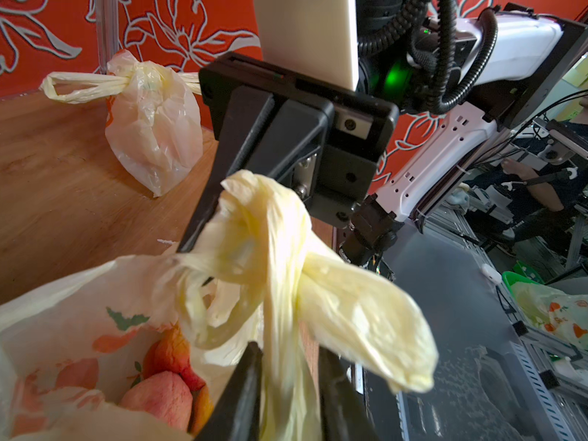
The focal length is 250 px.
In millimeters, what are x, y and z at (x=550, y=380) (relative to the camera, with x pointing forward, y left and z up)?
(528, -526, -308)

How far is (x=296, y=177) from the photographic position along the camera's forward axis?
12.4 centimetres

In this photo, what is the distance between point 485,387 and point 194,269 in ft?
1.975

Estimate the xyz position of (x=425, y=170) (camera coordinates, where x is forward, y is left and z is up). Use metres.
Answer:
(0.386, -0.203, 0.073)

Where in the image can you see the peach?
(160, 397)

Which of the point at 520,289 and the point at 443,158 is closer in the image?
the point at 443,158

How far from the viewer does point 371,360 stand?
7.2 cm

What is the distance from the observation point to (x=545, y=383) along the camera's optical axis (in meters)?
0.532

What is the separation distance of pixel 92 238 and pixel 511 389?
0.768 meters

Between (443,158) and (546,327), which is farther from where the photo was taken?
(546,327)

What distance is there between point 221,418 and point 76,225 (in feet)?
1.384

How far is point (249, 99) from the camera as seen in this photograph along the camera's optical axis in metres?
0.105

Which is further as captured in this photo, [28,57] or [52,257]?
[28,57]

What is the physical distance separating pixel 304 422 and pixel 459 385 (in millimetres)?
509

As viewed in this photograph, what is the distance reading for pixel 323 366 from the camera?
0.267 ft

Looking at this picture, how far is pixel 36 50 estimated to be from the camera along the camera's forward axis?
19.88 inches

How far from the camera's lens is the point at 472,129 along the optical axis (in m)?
0.348

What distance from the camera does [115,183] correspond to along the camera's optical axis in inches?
17.00
